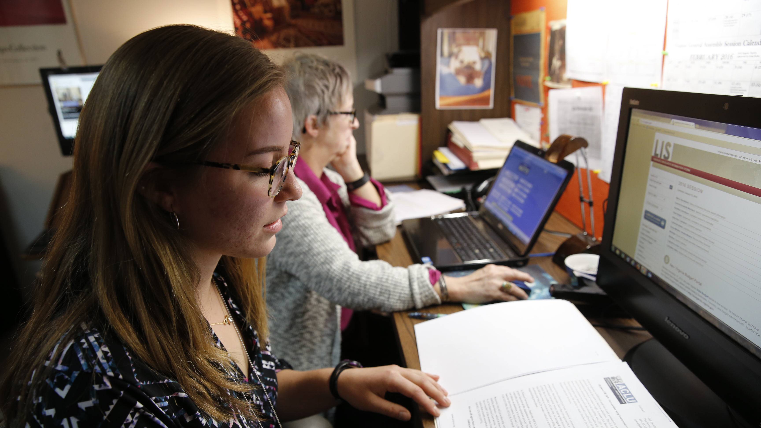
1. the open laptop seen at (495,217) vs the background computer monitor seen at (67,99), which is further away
the background computer monitor
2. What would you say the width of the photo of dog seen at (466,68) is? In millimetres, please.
roughly 236 mm
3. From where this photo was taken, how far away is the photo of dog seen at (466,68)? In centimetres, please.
roughly 148.1 cm
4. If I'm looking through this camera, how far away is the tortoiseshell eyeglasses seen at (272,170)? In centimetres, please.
roughly 57.4 cm
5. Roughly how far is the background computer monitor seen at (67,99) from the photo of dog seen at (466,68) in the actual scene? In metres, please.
roughly 1.291 m
